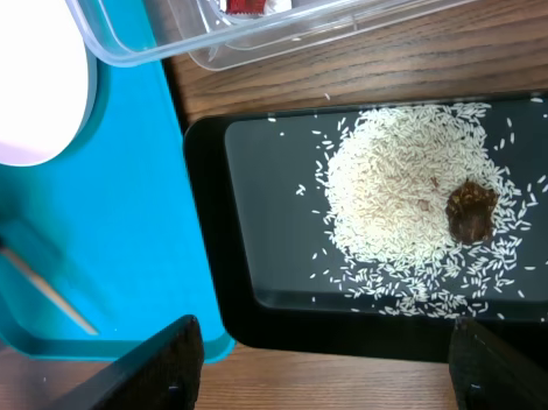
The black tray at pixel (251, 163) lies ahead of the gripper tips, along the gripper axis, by 20.4 cm.
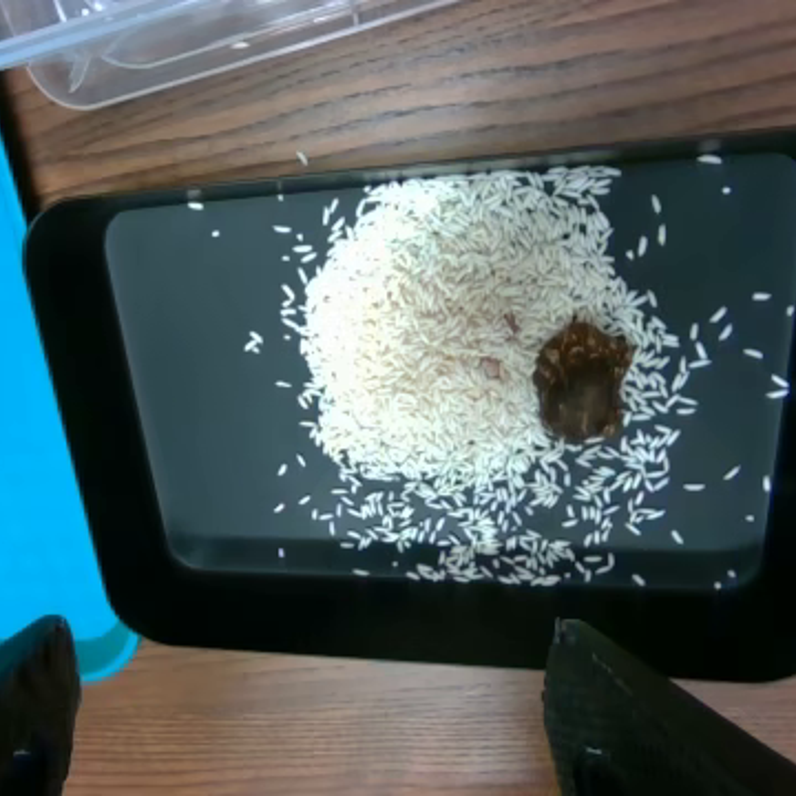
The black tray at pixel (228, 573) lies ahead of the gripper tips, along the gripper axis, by 19.4 cm.
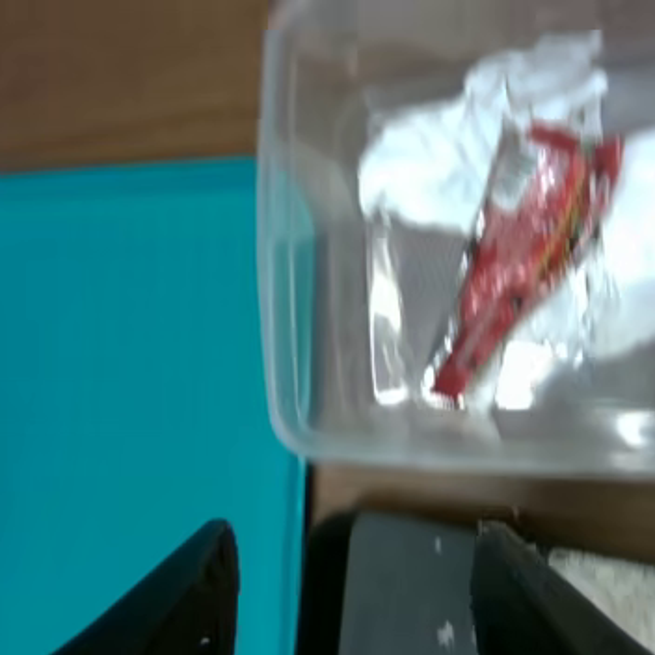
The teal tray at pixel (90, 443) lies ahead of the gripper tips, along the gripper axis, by 24.5 cm.
